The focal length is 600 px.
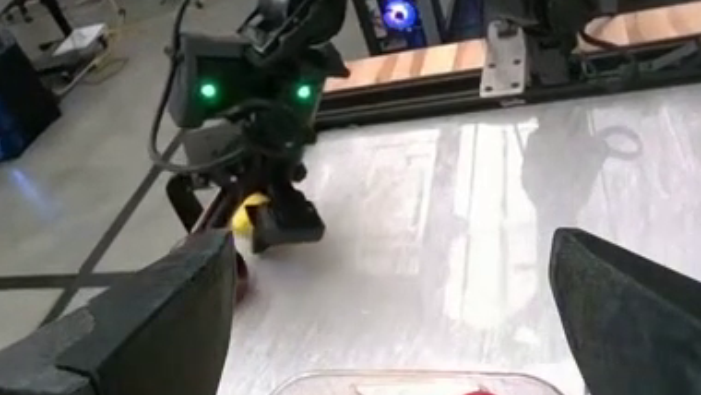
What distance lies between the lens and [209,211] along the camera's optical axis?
27.02 inches

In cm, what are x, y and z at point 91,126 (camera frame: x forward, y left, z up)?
(334.9, 148.4, 40.7)

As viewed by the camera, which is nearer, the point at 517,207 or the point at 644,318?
the point at 644,318

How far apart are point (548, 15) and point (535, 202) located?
19.2cm

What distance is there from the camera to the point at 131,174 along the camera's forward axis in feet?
9.005

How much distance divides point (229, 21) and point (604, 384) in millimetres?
4152

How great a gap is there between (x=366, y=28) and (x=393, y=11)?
0.142 m

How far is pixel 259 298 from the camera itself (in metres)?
0.575

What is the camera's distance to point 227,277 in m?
0.098

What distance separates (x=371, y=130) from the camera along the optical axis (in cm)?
73.9

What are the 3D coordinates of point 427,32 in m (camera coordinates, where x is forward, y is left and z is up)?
(2.170, -0.280, 0.610)

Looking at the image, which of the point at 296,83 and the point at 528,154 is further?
the point at 528,154

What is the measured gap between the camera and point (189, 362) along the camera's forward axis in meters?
0.083

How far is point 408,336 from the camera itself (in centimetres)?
48.8

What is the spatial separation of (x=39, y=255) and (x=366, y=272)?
7.522 feet

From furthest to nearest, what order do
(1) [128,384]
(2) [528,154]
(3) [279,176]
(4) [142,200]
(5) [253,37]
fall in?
(4) [142,200] > (2) [528,154] > (3) [279,176] > (5) [253,37] > (1) [128,384]

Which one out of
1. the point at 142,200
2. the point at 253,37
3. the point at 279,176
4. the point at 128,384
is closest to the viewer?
the point at 128,384

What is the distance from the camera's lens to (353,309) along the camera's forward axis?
0.529 meters

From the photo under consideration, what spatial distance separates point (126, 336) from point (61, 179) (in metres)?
3.204

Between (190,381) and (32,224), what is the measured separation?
2.956m

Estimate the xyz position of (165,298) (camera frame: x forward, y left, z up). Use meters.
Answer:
(0.078, 0.024, -0.013)

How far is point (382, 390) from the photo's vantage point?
0.343 m

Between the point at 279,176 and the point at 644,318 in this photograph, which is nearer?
the point at 644,318
